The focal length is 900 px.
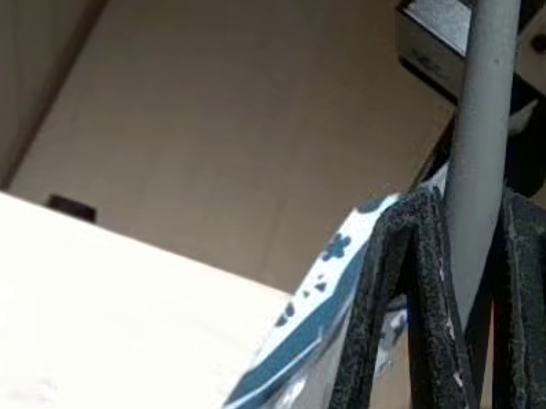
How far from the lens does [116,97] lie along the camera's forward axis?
1.502 m

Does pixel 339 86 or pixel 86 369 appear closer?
pixel 86 369

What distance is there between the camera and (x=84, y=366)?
1.301ft

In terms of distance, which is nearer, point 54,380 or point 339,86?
point 54,380

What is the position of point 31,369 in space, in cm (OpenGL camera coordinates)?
(-10.1, -7.1, -39.2)

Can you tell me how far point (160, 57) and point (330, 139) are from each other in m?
0.319

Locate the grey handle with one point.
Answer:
(487,62)

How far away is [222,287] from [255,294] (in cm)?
1.6

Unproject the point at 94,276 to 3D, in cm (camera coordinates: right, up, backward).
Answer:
(-8.0, -3.4, -42.3)

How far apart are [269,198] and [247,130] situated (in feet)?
0.456

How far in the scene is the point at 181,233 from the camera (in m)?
1.379

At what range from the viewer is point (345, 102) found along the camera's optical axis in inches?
62.88

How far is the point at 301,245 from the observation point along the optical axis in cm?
140.6

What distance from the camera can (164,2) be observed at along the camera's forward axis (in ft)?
5.383

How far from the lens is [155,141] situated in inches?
57.76

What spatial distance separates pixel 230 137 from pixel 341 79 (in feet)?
0.841

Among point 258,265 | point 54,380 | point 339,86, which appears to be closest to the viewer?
point 54,380

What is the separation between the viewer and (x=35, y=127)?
1.430 meters
